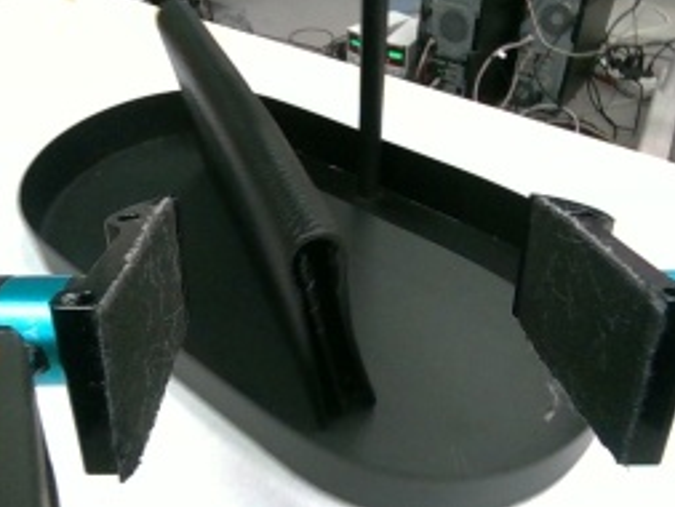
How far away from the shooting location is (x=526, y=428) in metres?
0.209

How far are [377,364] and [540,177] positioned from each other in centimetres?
17.6

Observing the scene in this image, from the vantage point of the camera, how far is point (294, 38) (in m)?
2.096

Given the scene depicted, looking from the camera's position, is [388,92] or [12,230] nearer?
[12,230]

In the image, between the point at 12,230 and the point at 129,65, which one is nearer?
the point at 12,230

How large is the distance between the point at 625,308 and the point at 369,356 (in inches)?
6.18

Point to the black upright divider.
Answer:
(257, 177)

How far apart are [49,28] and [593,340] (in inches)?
22.41

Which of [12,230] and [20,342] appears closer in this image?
[20,342]

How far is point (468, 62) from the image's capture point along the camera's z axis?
60.31 inches

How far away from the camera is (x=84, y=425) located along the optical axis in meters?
0.075

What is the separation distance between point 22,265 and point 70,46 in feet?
0.927

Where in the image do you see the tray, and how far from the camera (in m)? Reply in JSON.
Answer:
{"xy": [462, 441], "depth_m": 0.205}

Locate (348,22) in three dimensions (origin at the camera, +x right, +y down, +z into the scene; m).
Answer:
(0.037, -0.861, 2.191)

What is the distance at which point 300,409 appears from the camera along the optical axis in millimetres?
216

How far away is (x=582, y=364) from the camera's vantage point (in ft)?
0.315

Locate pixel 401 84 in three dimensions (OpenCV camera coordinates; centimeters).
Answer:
(4.9, -13.1, 45.7)

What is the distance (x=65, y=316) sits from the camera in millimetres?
71

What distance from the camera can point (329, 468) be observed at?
17.8cm
